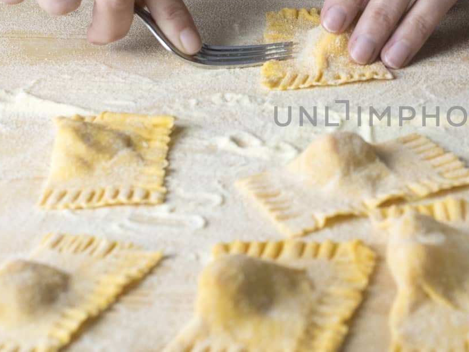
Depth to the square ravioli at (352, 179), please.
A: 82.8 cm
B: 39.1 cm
B: 39.1 cm
